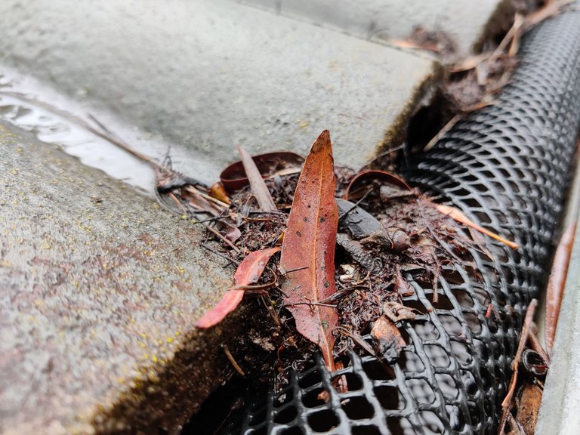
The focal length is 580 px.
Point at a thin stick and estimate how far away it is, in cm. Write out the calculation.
Position in the image: (558, 284)
Edge pixels: (546, 349), (570, 223)
Size in pixels = sqrt((570 - 546)^2 + (349 - 223)^2) = 128 px
Real size ≈ 5.2 cm
Distance = focal length * real size / size in pixels = 580 * 5.2 / 128 = 23.6 cm
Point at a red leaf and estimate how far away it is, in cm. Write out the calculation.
Position in the image: (312, 250)
Edge pixels: (325, 130), (328, 365)
Size in pixels = sqrt((328 - 325)^2 + (365 - 130)^2) = 235 px
Real size ≈ 8.1 cm
Distance = focal length * real size / size in pixels = 580 * 8.1 / 235 = 20.0 cm
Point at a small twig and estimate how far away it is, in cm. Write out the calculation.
Position in the image: (516, 362)
Edge pixels: (499, 432), (534, 299)
Size in pixels = sqrt((534 - 499)^2 + (432 - 299)^2) = 138 px
Real size ≈ 5.1 cm
Distance = focal length * real size / size in pixels = 580 * 5.1 / 138 = 21.4 cm
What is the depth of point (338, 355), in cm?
18.6
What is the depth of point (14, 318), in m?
0.16
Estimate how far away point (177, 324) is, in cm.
17.3
